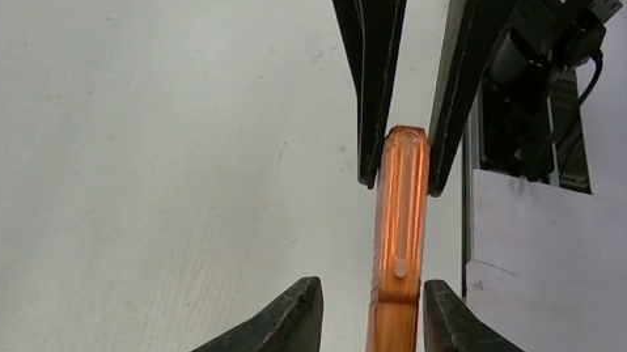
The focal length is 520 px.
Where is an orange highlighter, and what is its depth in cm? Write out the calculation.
Position in the image: (403, 174)
Opposite edges: (371, 286), (418, 290)
Size in pixels = √((418 - 371)² + (290 - 286)²) = 47 px
Actual size ≈ 1.2 cm
Distance = focal length × actual size / size in pixels = 520 × 1.2 / 47 = 13.3 cm
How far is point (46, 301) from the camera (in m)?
0.332
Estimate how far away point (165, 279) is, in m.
0.357
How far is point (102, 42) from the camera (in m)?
0.432
